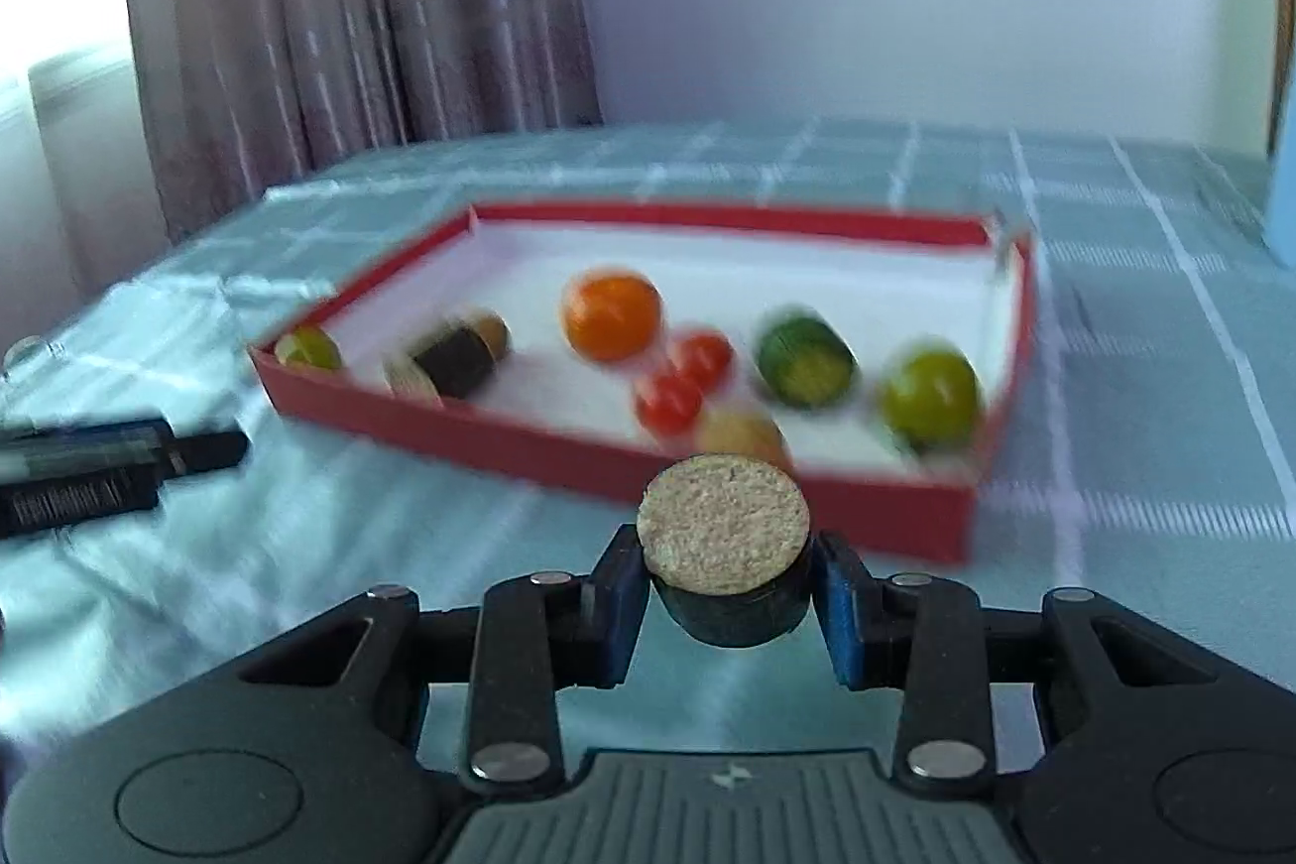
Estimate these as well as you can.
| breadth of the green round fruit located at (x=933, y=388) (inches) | 1.3 |
